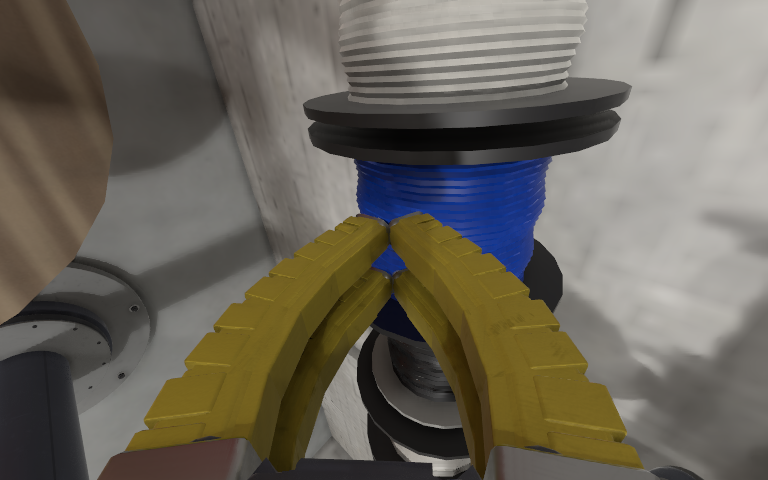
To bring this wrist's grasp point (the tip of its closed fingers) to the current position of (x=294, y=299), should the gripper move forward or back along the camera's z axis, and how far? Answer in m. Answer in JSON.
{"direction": "back", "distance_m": 0.056}

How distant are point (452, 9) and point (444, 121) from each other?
6.0 cm

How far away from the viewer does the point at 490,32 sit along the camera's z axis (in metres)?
0.156

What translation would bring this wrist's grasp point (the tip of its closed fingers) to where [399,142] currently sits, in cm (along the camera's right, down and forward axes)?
(0.6, -6.9, 3.5)

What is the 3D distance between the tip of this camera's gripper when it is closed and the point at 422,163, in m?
0.057

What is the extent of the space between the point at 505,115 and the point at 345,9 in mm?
137

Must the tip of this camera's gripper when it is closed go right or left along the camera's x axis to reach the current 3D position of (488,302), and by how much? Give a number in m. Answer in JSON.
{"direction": "right", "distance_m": 0.026}

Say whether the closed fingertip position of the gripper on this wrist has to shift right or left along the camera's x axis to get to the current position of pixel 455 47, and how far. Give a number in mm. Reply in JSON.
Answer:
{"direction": "right", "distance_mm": 36}

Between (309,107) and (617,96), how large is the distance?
0.192 meters

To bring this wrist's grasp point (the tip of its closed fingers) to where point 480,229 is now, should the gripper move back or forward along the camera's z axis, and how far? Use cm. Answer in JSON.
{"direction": "forward", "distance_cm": 7.5}

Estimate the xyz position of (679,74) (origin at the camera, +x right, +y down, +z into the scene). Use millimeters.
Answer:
(296, -166, 291)

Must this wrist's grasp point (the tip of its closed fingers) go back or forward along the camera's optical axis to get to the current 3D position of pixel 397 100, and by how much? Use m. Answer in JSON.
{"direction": "forward", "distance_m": 0.042}

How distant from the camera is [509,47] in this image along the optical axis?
0.160 meters

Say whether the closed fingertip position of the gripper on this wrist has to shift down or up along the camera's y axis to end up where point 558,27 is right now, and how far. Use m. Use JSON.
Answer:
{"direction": "up", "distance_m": 0.127}

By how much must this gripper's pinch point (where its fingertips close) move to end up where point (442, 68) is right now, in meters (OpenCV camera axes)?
(0.030, -0.107, 0.022)

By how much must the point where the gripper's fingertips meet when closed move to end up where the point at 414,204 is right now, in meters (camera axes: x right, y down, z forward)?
(0.020, -0.035, 0.076)

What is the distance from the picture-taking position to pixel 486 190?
207mm

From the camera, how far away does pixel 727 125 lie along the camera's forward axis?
0.933ft

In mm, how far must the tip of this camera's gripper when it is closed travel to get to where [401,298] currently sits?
22

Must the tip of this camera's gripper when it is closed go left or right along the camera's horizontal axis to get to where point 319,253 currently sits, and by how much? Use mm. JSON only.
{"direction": "left", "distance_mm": 28}
